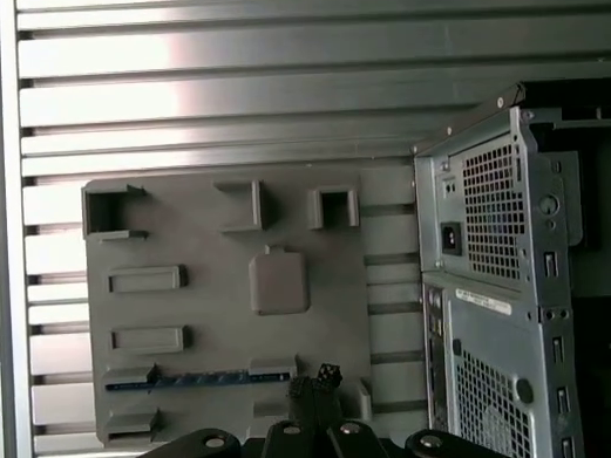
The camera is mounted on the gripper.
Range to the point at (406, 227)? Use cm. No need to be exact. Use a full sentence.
The point at (406, 227) sits 38 centimeters from the camera.
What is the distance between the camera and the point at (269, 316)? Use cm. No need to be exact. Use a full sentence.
The point at (269, 316) is at a depth of 37 centimeters.
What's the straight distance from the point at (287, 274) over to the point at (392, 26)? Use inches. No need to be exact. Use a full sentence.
Measured point to point, the point at (287, 274) and the point at (392, 26) are 10 inches apart.
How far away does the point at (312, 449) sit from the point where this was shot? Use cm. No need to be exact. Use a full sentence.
The camera is separated from the point at (312, 449) by 11 centimeters.
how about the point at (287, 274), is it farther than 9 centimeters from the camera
yes
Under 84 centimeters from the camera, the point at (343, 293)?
yes
